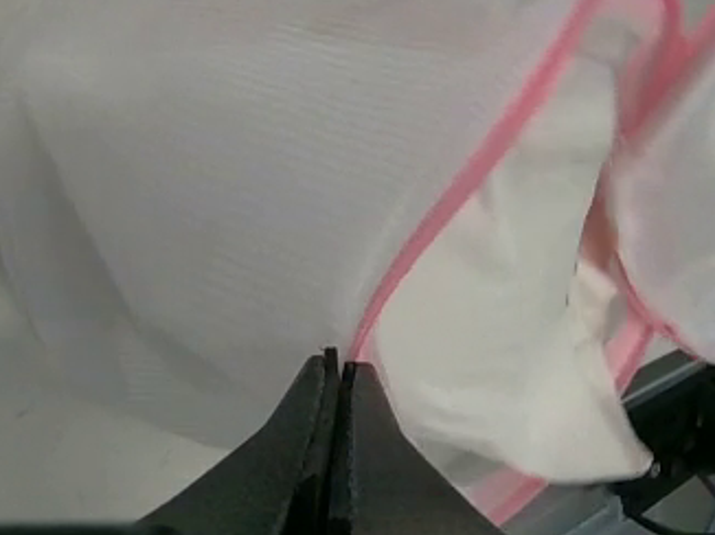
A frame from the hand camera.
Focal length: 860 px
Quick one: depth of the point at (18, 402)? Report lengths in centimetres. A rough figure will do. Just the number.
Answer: 27
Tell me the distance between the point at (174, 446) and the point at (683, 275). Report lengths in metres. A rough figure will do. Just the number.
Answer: 0.19
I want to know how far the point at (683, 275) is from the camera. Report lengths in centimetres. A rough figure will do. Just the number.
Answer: 28
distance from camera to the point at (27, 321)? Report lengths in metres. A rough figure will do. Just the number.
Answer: 0.27
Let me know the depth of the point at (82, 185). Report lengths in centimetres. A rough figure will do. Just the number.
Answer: 24
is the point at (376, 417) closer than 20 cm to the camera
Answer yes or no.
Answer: Yes.
